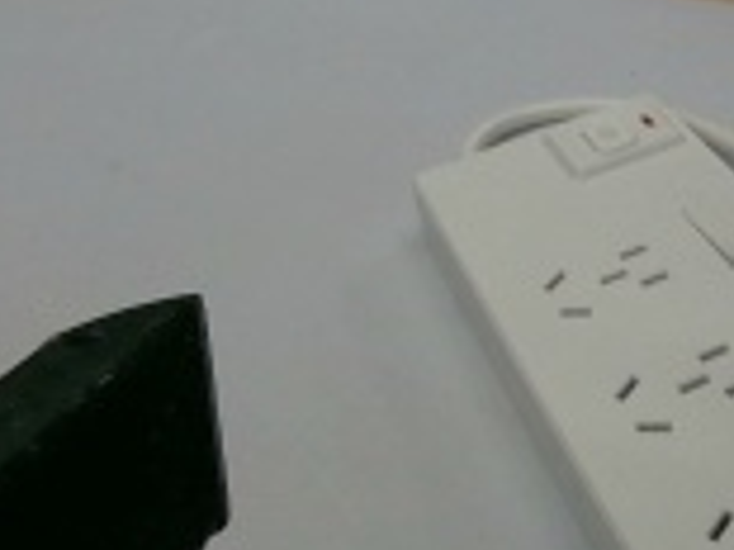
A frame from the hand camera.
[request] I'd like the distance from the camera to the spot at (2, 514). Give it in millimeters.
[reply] 72 millimeters
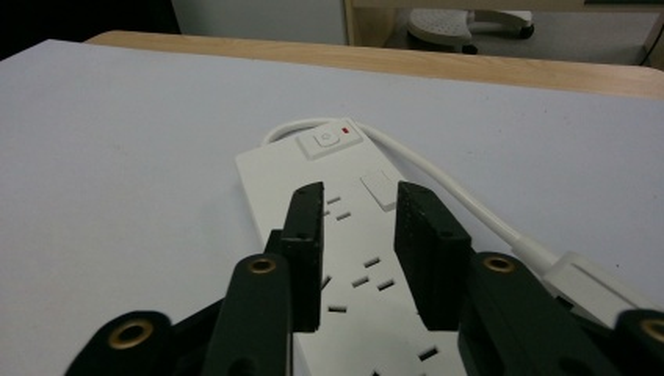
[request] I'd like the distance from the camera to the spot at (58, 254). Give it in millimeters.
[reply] 214 millimeters
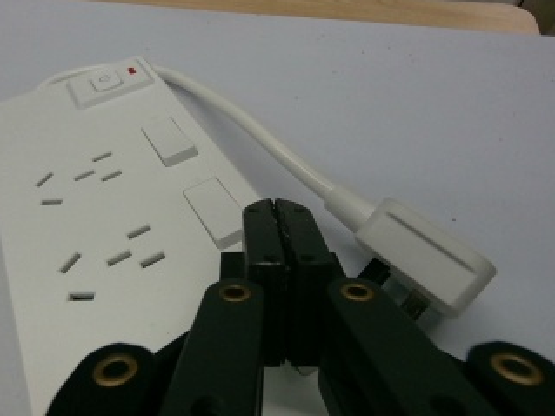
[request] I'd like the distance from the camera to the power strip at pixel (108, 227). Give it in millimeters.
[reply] 123 millimeters
